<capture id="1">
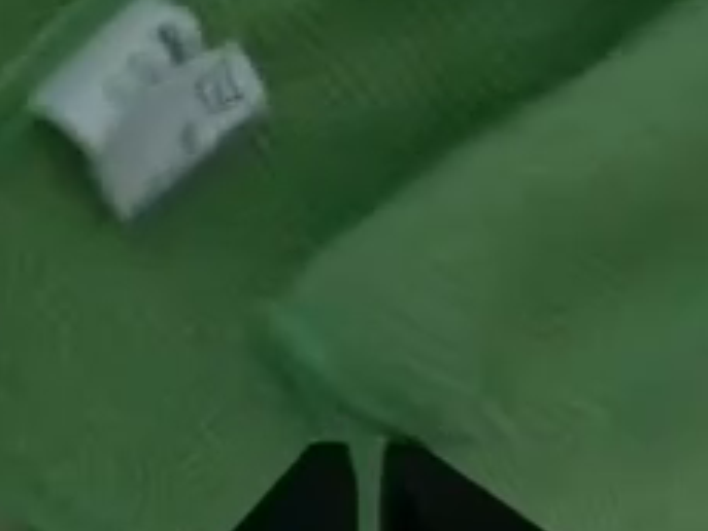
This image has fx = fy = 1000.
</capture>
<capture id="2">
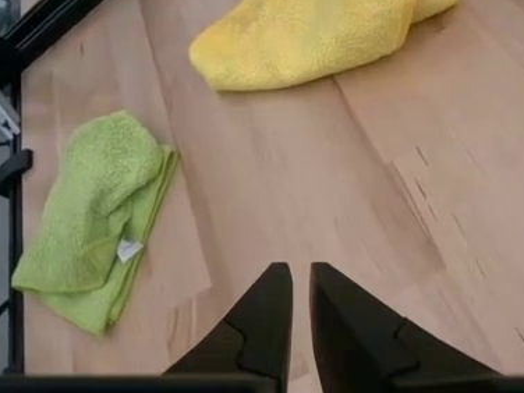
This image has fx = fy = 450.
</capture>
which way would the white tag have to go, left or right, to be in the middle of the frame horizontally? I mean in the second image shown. right
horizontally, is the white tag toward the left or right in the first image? left
